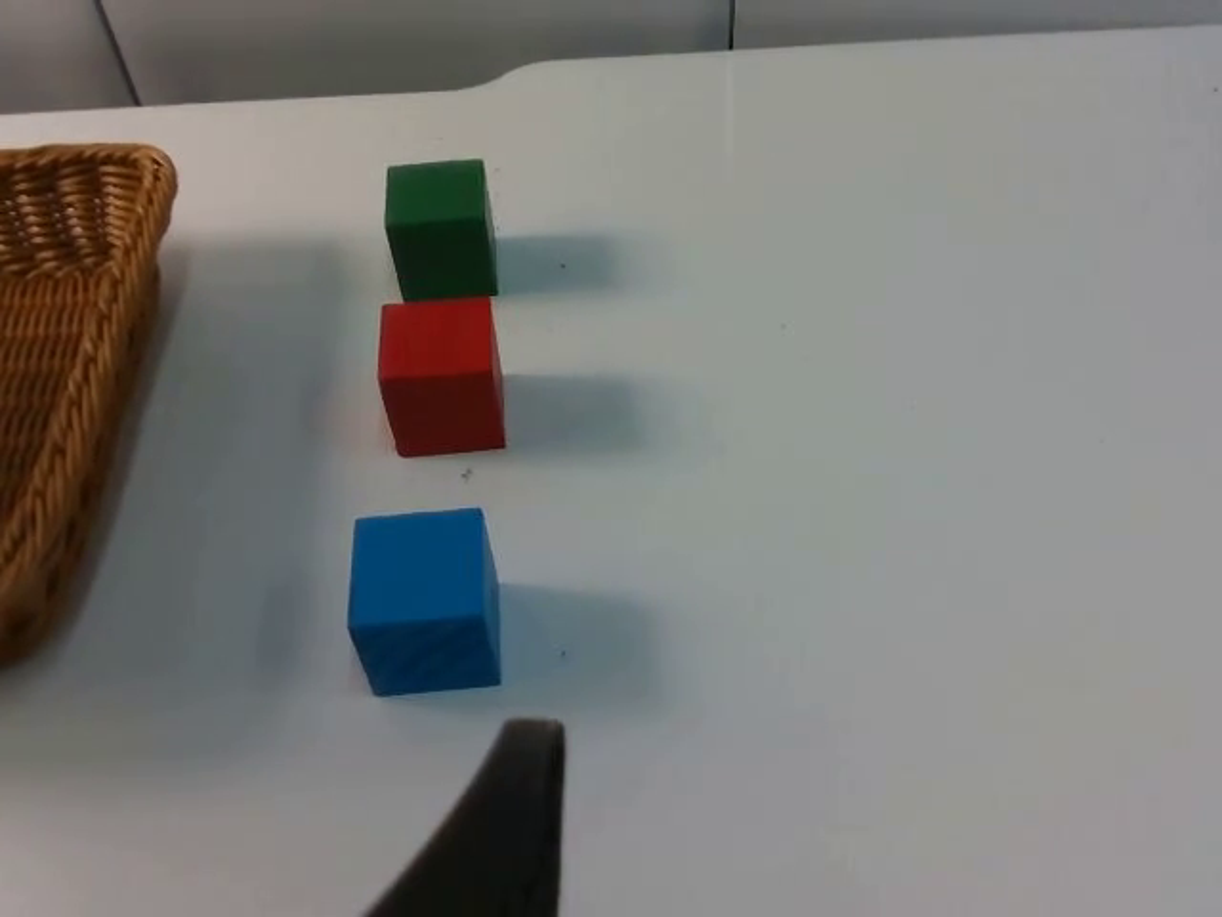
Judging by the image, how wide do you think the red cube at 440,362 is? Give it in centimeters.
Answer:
5.0 centimeters
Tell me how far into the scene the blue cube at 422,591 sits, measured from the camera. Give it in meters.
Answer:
0.416 meters
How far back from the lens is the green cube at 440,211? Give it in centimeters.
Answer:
56.6 centimeters
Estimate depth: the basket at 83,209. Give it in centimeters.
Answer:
59.8 centimeters
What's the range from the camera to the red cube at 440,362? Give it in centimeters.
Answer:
49.5 centimeters
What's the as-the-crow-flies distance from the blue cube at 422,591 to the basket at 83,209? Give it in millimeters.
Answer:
325 millimeters
